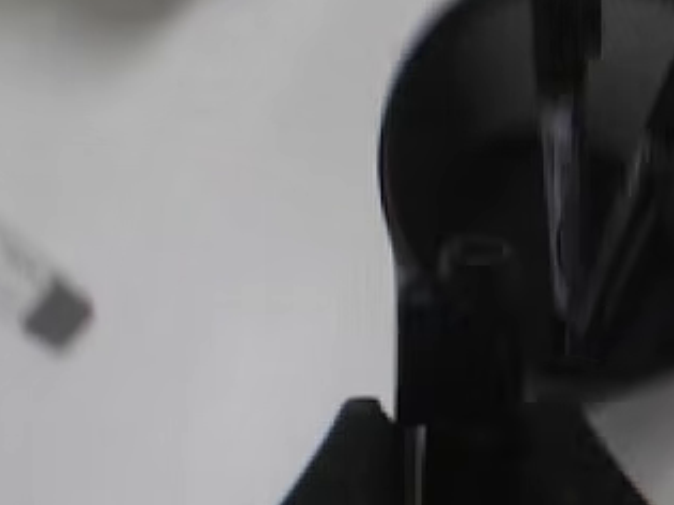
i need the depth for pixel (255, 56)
28.2 centimeters from the camera.
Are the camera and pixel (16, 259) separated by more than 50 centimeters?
no
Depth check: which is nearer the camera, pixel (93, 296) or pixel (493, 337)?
I'd say pixel (493, 337).
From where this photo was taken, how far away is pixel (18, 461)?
27.6 centimeters.
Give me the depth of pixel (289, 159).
Roughly 27.9 centimeters from the viewpoint.
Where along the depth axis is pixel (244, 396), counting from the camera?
Roughly 27.3 centimeters from the viewpoint.
